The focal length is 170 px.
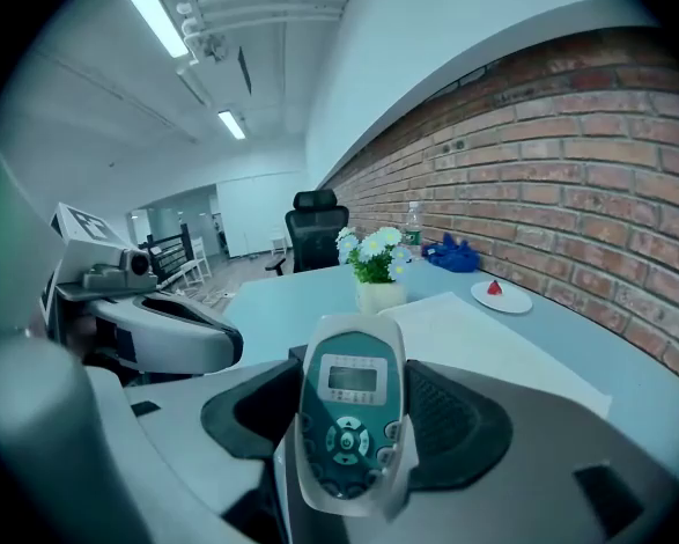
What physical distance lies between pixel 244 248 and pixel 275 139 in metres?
2.859

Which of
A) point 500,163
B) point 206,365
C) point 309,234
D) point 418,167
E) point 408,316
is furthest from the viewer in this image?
point 309,234

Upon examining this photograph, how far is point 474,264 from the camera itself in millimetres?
487

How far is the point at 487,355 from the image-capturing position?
0.422 ft

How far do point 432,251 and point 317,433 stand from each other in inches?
27.03

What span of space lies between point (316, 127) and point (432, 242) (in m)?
2.646

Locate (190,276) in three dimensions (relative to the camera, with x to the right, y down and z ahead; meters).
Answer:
(-3.254, 0.072, 3.208)

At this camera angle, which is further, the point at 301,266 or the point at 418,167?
the point at 301,266

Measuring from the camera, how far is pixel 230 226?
4.092 meters

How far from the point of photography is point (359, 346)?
0.286ft

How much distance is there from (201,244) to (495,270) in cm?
407.3

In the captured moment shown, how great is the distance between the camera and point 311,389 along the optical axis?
0.078 meters

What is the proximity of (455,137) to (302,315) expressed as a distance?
0.781 m

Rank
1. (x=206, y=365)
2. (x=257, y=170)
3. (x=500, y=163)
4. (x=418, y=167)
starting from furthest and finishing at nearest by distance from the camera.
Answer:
1. (x=257, y=170)
2. (x=418, y=167)
3. (x=500, y=163)
4. (x=206, y=365)

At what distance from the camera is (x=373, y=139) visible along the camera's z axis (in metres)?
1.026

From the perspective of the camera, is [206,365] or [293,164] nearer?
[206,365]

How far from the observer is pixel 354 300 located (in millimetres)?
426

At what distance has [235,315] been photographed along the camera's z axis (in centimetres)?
41.1

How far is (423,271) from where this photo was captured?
0.551 meters

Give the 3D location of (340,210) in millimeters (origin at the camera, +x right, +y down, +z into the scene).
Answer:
(6, -506, 1384)

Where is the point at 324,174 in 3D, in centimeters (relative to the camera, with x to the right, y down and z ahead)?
(-21.3, -130.1, 216.0)

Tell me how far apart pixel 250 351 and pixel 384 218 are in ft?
3.579

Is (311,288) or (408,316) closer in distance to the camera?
(408,316)
